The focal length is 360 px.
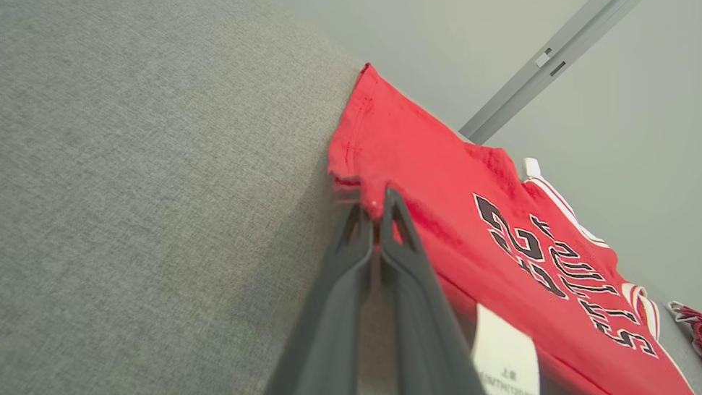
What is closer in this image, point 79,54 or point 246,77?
point 79,54

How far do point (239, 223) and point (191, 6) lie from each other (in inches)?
7.52

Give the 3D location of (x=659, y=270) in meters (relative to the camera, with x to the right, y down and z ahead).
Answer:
(0.851, 0.202, 0.923)

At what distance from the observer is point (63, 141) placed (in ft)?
0.491

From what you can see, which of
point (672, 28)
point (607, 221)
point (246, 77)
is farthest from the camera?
point (607, 221)

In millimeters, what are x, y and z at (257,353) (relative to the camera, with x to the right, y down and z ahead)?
(-38, 63, 146)

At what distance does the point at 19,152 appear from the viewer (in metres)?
0.137

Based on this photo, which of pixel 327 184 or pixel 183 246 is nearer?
pixel 183 246

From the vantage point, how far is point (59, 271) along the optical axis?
12.5 cm

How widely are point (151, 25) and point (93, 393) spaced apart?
0.209m

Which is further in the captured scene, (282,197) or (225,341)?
(282,197)

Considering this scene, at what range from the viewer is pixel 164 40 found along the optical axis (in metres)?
0.221

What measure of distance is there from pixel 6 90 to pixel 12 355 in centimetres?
11.2

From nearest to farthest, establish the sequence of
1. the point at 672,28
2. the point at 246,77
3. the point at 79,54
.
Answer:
the point at 79,54 < the point at 246,77 < the point at 672,28

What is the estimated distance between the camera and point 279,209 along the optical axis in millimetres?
190

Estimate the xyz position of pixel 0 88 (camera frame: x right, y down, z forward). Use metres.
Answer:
(-0.150, -0.046, 0.147)

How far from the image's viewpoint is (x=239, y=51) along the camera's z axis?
259mm

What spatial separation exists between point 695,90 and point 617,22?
0.745 feet

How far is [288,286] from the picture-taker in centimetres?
16.9

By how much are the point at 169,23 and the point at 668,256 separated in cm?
119.7

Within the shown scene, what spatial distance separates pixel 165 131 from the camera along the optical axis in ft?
0.592

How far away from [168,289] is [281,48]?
0.739 ft

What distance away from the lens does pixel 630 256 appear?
903mm
